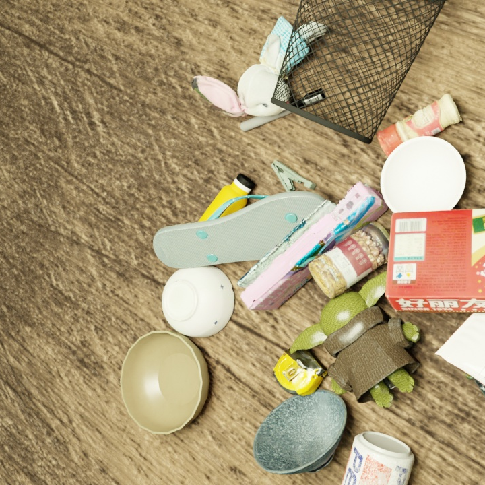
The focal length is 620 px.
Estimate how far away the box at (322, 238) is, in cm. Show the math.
Edges: (247, 307), (377, 192)
Actual span ≈ 23.6 cm
Apparent span = sqrt((377 - 247)^2 + (307 - 192)^2) = 174 px
Distance from the camera = focal length * actual span / apparent span = 620 * 23.6 / 174 = 84.1 cm
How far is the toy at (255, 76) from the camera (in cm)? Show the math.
Edges: (214, 106), (327, 27)
Actual span ≈ 20.0 cm
Apparent span = sqrt((327 - 214)^2 + (106 - 27)^2) = 138 px
Distance from the camera = focal length * actual span / apparent span = 620 * 20.0 / 138 = 89.9 cm
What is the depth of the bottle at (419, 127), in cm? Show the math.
Edges: (380, 145), (456, 105)
Actual span ≈ 11.4 cm
Apparent span = sqrt((456 - 380)^2 + (145 - 105)^2) = 86 px
Distance from the camera = focal length * actual span / apparent span = 620 * 11.4 / 86 = 82.2 cm
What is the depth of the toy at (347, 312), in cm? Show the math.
Edges: (328, 301), (391, 405)
Actual span ≈ 15.7 cm
Apparent span = sqrt((391 - 328)^2 + (405 - 301)^2) = 122 px
Distance from the camera = focal length * actual span / apparent span = 620 * 15.7 / 122 = 79.8 cm
